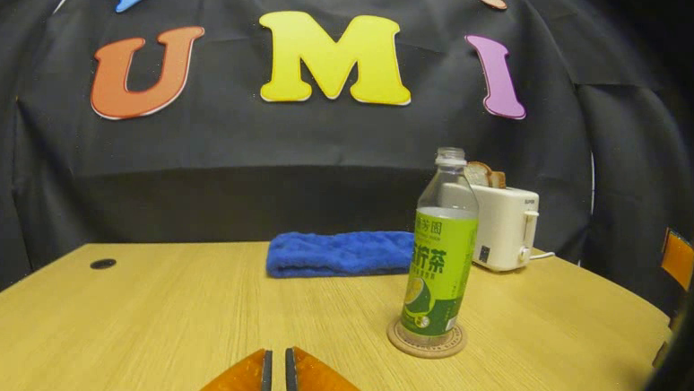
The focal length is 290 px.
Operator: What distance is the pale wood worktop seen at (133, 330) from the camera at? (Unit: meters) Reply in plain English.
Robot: The pale wood worktop seen at (133, 330) is at a depth of 0.203 meters.
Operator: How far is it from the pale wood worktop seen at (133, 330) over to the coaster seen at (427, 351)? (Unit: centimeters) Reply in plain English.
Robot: The estimated distance from the coaster seen at (427, 351) to the pale wood worktop seen at (133, 330) is 30.4 centimeters.
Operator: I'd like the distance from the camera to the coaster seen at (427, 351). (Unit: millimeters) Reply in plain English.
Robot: From where the picture was taken, the coaster seen at (427, 351) is about 229 millimeters away.
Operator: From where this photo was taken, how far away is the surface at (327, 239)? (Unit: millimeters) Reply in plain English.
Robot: The camera is separated from the surface at (327, 239) by 512 millimeters.
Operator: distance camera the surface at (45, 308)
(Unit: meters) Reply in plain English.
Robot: Looking through the camera, the surface at (45, 308) is about 0.182 meters away.
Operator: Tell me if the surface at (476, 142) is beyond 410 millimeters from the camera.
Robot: Yes
